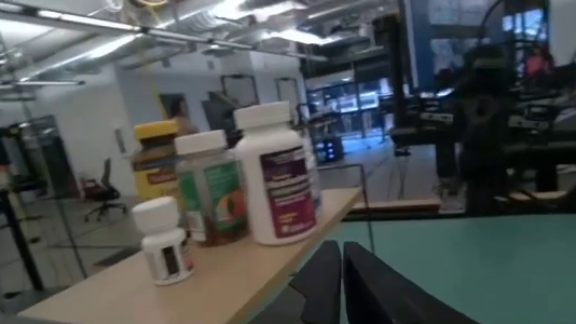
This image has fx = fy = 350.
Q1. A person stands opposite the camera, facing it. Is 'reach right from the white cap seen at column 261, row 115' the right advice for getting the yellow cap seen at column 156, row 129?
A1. yes

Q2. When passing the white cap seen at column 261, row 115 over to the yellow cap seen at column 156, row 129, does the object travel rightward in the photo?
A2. no

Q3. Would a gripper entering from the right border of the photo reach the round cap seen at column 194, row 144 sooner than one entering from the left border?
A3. no

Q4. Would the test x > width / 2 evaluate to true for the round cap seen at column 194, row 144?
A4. no

